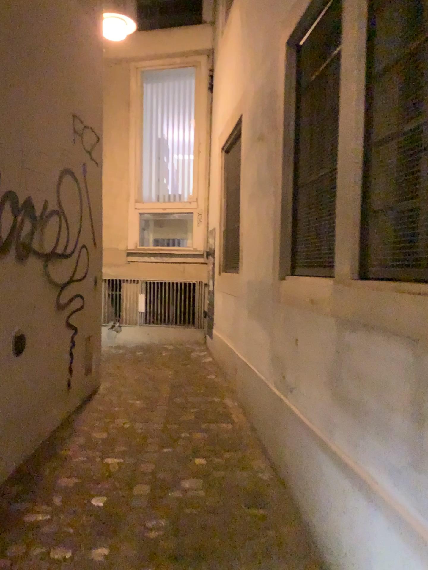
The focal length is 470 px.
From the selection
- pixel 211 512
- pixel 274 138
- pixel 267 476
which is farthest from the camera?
pixel 274 138

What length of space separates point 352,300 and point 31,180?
73.5 inches

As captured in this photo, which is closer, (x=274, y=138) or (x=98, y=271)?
(x=274, y=138)

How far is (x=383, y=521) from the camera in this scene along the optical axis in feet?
4.57

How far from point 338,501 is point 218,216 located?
3.56 meters

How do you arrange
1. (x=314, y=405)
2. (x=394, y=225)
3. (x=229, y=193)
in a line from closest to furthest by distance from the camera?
1. (x=394, y=225)
2. (x=314, y=405)
3. (x=229, y=193)

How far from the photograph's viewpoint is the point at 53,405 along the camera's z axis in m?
2.93

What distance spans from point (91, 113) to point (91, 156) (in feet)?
1.07

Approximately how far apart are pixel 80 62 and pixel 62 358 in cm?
207

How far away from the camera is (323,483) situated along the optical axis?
185 cm

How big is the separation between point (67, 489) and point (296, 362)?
1.29 metres

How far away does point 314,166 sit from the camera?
2299mm

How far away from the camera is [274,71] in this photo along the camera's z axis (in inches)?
111

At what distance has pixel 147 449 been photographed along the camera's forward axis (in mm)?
2795

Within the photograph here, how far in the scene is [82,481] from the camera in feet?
7.91

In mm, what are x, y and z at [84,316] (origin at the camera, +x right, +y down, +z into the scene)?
(-969, 283, 3561)

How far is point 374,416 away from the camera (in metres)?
1.48

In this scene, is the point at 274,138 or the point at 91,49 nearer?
the point at 274,138

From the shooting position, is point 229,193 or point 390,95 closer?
point 390,95

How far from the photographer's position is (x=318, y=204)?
2.21 m

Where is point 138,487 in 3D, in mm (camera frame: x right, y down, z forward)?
(-378, 1054, 2379)

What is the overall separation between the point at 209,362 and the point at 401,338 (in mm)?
3486

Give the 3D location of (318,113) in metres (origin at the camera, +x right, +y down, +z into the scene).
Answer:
(0.50, -0.79, 2.25)
